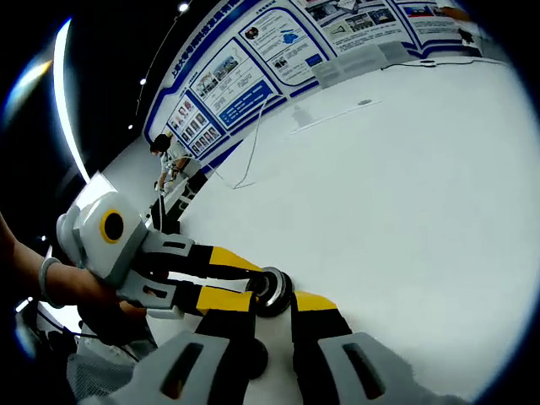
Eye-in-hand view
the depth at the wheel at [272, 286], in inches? 5 inches.
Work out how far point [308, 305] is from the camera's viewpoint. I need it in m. 0.09 meters.
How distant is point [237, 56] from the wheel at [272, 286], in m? 2.49 meters.
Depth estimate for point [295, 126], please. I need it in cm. 50 centimeters.
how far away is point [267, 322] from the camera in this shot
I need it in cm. 13 centimeters.
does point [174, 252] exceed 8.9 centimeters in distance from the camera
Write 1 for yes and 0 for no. 1
